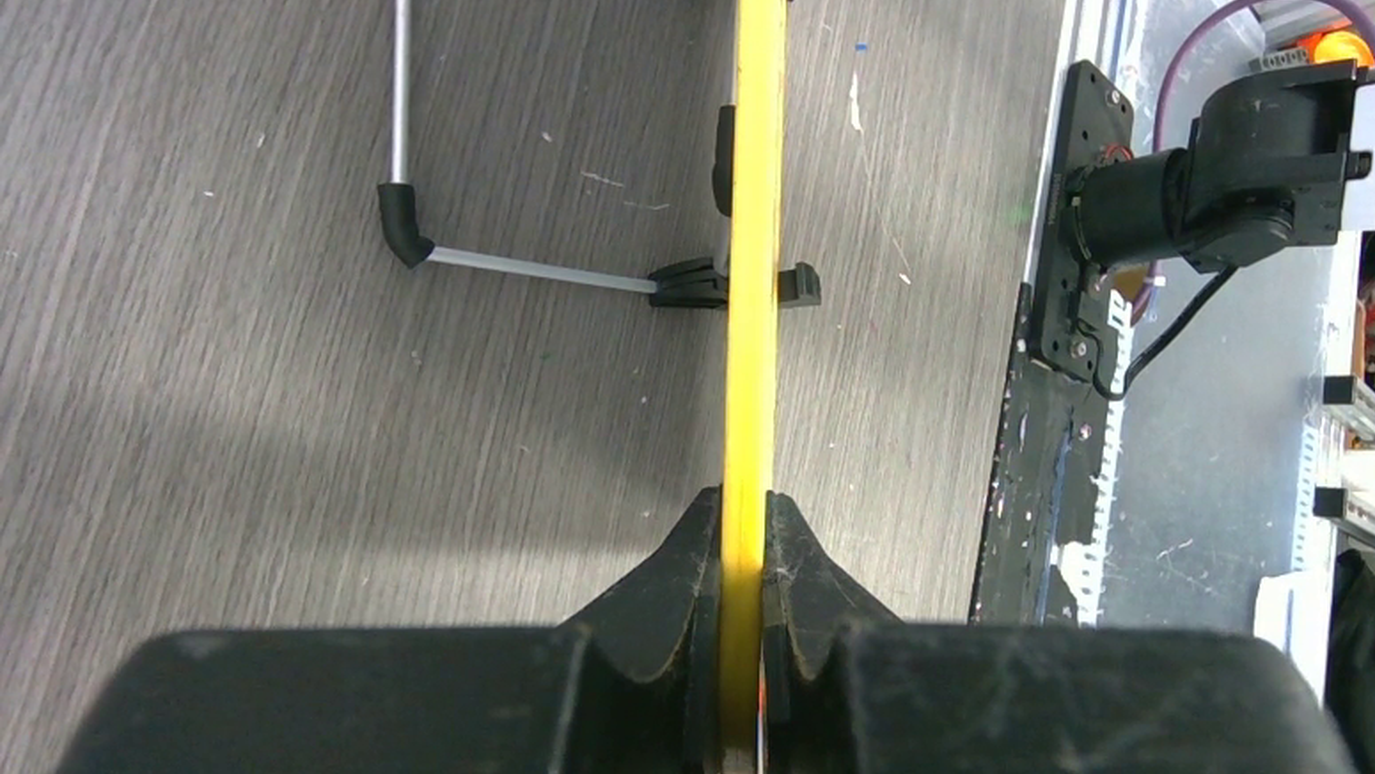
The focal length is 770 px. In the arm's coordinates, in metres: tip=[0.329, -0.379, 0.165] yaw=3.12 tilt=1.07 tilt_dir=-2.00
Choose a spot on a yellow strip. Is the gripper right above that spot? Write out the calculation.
Yellow strip: pixel (749, 444)
Going straight down, the gripper lands at: (502, 485)
Error right in the image ≈ -0.026 m, ignoring height (the point only appears right of the landing spot because of the viewpoint)
Error up in the image ≈ 0.010 m
Image right, in the arm's axes = (cos(yaw), sin(yaw)) = (cos(3.12), sin(3.12)) = (-1.000, 0.022)
Image up, in the arm's axes = (-sin(yaw), cos(yaw)) = (-0.022, -1.000)
Move = error right · image right + error up · image up = -0.026 · (-1.000, 0.022) + 0.010 · (-0.022, -1.000) = (0.026, -0.011) m
Goal = tip + move = (0.329, -0.379) + (0.026, -0.011) = (0.355, -0.390) m
Distance to move = √(0.026² + (-0.011)²) = 0.028 m
Lined up (within 0.02 m)? 0.028 ≥ 0.02, so no
